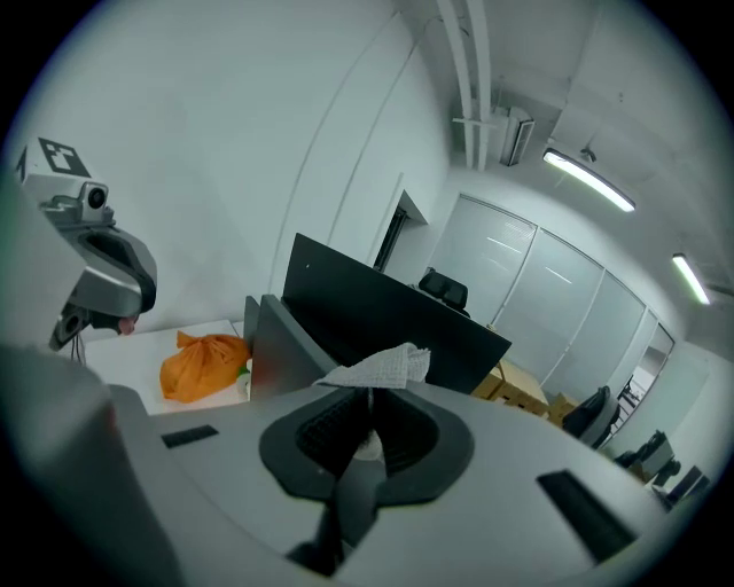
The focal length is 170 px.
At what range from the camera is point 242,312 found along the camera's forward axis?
0.732 meters

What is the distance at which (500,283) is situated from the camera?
2.013 m

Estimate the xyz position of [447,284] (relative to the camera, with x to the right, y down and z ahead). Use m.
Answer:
(0.551, -0.046, 1.181)

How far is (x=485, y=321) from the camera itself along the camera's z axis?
213.4 centimetres

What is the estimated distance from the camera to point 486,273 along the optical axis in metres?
2.090

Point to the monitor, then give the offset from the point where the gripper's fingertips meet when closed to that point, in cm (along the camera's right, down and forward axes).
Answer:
(367, 302), offset (0.0, -2.7, 30.1)

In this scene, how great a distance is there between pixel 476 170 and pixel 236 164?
2819 millimetres

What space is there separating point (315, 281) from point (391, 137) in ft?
3.846

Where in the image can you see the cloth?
[384,368]

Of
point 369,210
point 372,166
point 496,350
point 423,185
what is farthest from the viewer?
point 423,185

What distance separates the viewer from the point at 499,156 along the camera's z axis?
168.2cm

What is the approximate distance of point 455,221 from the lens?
87.33 inches

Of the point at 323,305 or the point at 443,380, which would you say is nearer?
the point at 443,380

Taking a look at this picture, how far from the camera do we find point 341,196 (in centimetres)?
90.8

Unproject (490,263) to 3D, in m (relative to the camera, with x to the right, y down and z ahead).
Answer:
(1.607, -0.379, 2.058)

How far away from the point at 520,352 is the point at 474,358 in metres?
2.574

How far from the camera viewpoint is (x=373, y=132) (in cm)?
82.1

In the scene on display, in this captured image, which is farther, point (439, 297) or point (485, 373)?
point (439, 297)

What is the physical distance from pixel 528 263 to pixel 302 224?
8.541 ft
